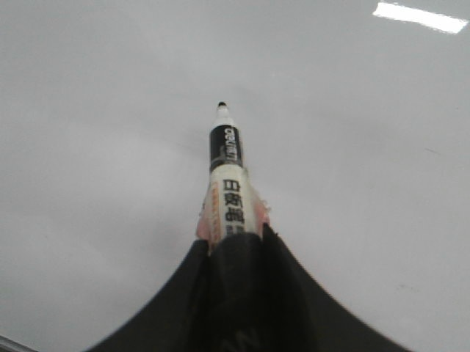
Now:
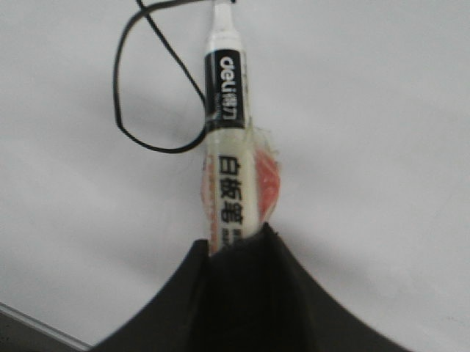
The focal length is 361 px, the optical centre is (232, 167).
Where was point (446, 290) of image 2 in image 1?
[392, 257]
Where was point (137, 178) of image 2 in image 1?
[155, 201]
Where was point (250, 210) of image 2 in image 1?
moved
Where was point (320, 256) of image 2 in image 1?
[296, 244]
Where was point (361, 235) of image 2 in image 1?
[323, 222]
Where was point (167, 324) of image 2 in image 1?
on the gripper
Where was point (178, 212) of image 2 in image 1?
[187, 224]
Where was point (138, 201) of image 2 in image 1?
[156, 219]
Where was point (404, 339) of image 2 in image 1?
[373, 311]
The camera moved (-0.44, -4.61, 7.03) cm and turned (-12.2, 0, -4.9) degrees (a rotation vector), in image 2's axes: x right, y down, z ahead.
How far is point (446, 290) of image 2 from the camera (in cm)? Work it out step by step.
In image 1: (392, 257)
Lens distortion: small
Without the rotation = (392, 257) rotated by (12.2, 0, 4.9) degrees = (382, 191)
Shift in y = 191 − 290 = -99 px
Pixels from centre = 191 − 167 = 24 px
Depth = (focal length × move down − pixels from centre × move ahead) / shift = (361 × (-4.61) − 24 × 7.03) / (-99) = (-1664.21 − 168.72) / (-99) = -1832.93 / (-99) = 18.5 cm
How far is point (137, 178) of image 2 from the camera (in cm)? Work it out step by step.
In image 1: (155, 201)
Lens distortion: small
Without the rotation = (155, 201) rotated by (12.2, 0, 4.9) degrees = (155, 117)
Shift in y = 117 − 178 = -61 px
Pixels from centre = 117 − 167 = -50 px
Depth = (focal length × move down − pixels from centre × move ahead) / shift = (361 × (-4.61) − (-50) × 7.03) / (-61) = (-1664.21 − (-351.5)) / (-61) = -1312.71 / (-61) = 21.5 cm
